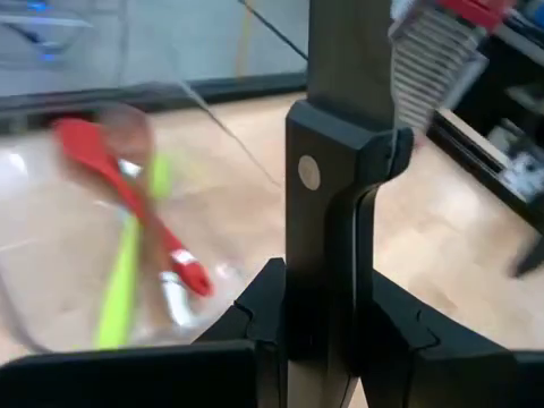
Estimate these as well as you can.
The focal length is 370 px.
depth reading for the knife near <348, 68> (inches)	2.5
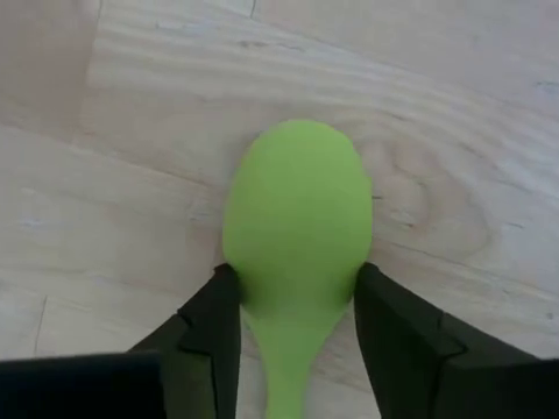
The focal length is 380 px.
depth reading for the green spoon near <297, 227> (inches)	3.8
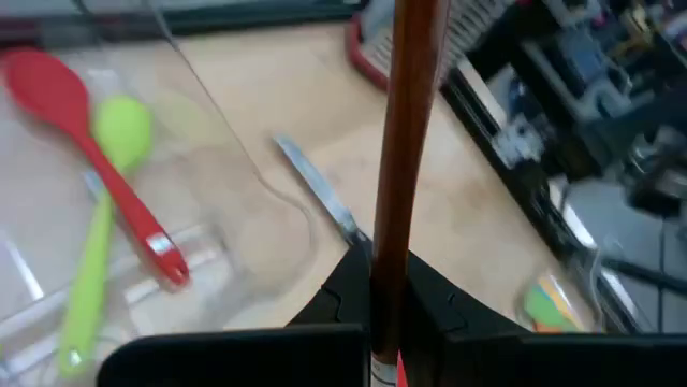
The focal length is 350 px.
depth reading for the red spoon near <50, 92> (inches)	9.4
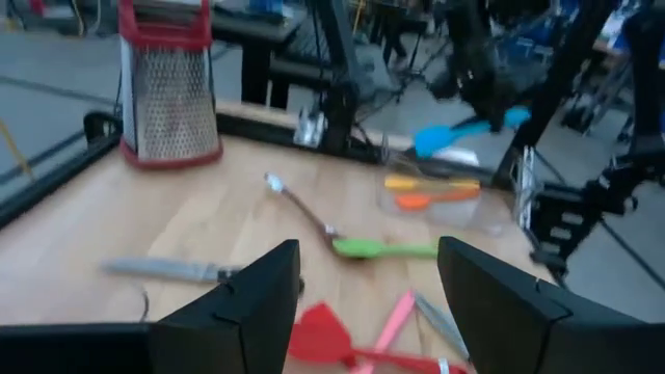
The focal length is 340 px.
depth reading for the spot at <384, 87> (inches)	37.7
